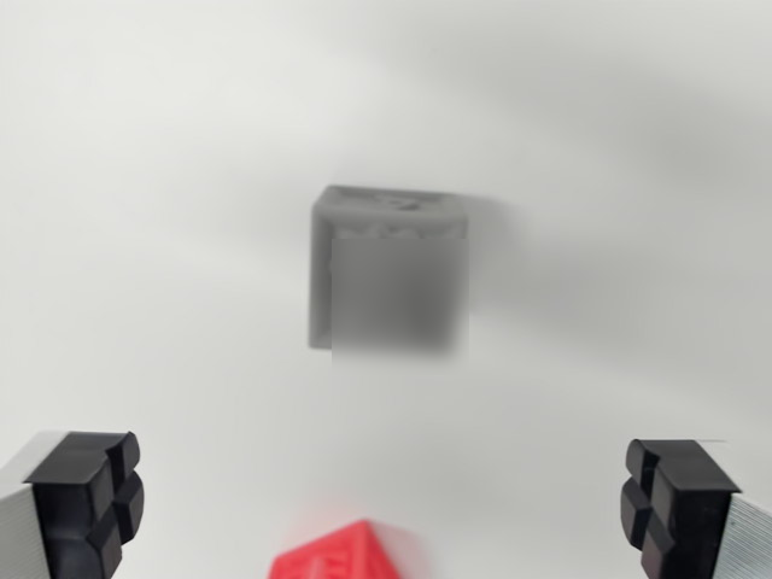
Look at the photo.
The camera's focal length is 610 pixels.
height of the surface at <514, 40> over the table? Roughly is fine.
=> Its height is 0 mm.
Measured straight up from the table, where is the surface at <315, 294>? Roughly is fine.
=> Its height is 54 mm.
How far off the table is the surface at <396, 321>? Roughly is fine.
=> Its height is 52 mm.
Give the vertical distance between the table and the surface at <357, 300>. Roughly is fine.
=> Its height is 52 mm.
